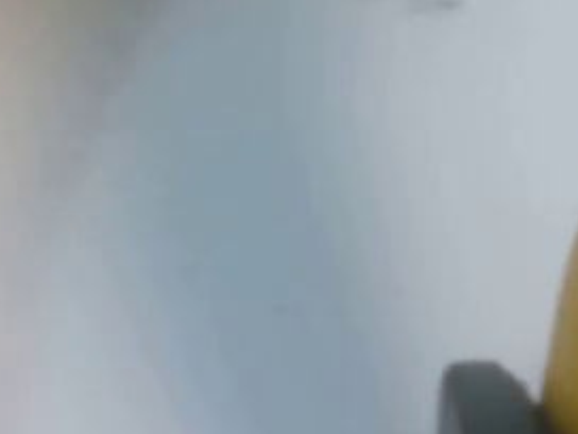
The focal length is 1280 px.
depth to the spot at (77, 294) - 0.207 metres
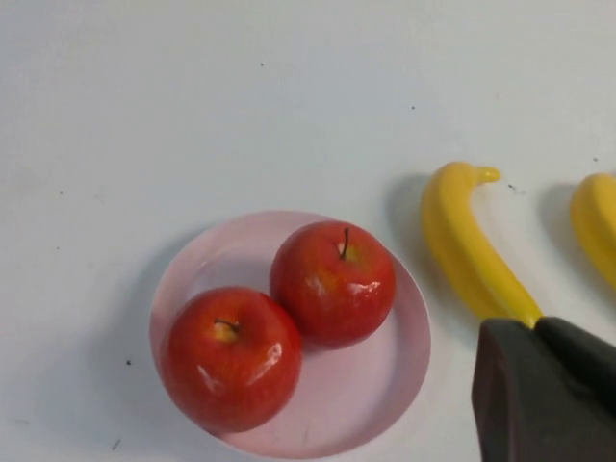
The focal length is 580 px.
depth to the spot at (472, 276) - 0.398 metres
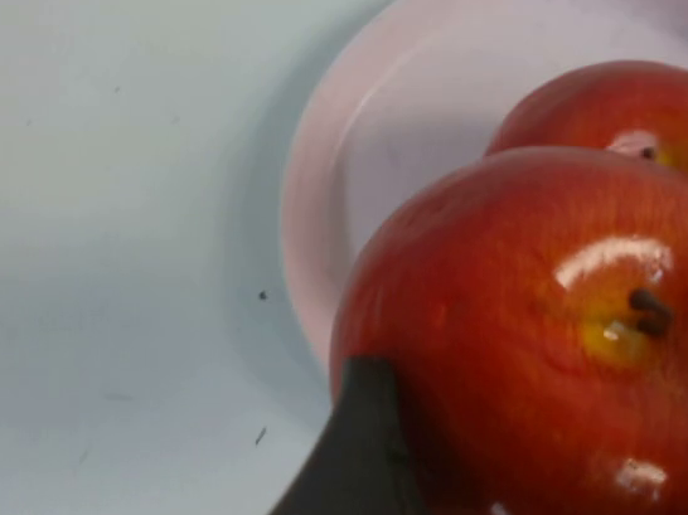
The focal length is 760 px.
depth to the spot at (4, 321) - 0.299 metres
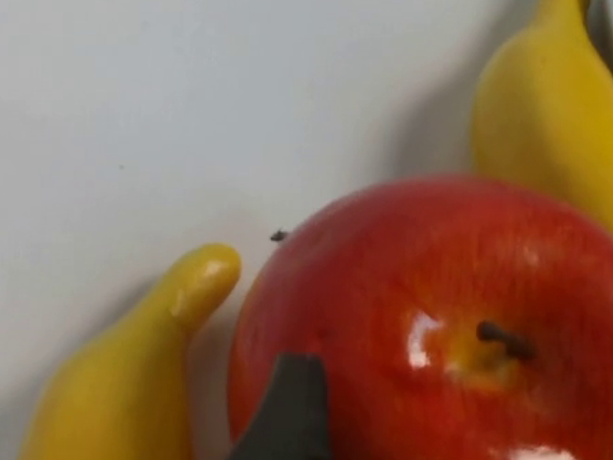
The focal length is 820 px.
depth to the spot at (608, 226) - 0.174 metres
